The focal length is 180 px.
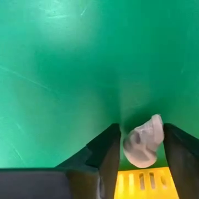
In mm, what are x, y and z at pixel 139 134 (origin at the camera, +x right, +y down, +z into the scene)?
(21, 19, 94)

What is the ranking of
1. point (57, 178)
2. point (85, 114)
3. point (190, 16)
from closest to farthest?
point (57, 178)
point (190, 16)
point (85, 114)

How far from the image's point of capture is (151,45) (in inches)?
3.27

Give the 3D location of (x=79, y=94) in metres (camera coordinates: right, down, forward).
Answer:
(-0.010, -0.003, 0.099)

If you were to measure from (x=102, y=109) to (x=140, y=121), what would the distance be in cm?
2.4

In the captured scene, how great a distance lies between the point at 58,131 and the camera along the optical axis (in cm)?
11.2

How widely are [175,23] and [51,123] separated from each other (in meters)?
0.085

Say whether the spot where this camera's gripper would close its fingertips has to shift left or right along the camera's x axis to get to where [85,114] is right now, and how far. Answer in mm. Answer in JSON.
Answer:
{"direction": "left", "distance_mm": 33}

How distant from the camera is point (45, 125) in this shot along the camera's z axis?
0.362 feet

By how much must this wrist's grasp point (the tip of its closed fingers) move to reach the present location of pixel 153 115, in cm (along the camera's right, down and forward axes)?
(0.5, -1.1, -0.7)

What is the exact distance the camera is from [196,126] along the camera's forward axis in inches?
4.04

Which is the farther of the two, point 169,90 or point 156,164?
point 156,164

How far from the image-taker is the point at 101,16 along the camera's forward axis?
80mm

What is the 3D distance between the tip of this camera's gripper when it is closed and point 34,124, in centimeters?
6.4

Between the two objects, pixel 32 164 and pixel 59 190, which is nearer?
pixel 59 190

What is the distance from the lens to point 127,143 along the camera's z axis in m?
0.098

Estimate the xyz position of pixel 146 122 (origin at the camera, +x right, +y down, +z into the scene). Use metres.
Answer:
(0.026, 0.013, 0.097)

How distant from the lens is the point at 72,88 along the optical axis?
0.322 ft

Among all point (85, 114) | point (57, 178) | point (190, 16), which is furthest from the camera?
point (85, 114)

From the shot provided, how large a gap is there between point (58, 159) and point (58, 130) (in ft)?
0.078

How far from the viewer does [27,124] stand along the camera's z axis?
0.111 m

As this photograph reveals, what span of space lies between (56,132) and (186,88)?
0.079 meters

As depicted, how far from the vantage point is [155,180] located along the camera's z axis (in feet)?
0.348

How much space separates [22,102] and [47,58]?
3.0cm

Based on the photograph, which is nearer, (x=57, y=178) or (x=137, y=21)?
(x=57, y=178)

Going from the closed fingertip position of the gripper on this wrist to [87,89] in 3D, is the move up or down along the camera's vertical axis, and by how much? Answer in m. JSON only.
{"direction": "up", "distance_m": 0.025}

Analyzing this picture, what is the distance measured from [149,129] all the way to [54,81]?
0.056 meters
